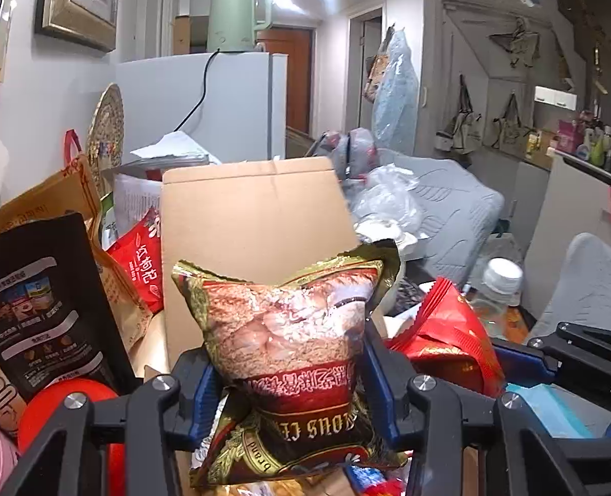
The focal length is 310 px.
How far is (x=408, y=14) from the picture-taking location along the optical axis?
1.577 metres

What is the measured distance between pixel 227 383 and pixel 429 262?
67.6 cm

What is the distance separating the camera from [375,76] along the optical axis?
2.028 metres

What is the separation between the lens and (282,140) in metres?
0.911

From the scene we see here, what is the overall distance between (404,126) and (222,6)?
1539 mm

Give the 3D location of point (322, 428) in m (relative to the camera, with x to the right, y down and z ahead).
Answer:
(0.005, 0.049, 0.073)

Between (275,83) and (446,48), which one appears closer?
(275,83)

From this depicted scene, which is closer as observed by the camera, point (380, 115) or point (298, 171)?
point (298, 171)

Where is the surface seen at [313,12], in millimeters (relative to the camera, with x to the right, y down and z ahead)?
(129, -2577, 2660)

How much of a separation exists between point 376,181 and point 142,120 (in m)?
0.652

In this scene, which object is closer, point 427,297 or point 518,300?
point 427,297

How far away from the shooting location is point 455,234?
2.075 feet

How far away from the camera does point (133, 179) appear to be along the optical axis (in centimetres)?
39.0

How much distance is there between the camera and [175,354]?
10.30 inches

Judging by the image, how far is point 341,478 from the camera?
24.7 centimetres

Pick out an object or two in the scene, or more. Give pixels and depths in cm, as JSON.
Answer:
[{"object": "gold-and-red snack bag", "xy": [292, 356], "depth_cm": 7.9}, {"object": "white fridge", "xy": [221, 105], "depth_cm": 78.7}, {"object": "green kettle", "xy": [236, 17], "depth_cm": 67.9}, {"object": "open cardboard box", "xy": [251, 225], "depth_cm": 34.6}]

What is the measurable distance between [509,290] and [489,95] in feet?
7.373

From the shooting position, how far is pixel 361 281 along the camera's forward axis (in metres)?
0.097
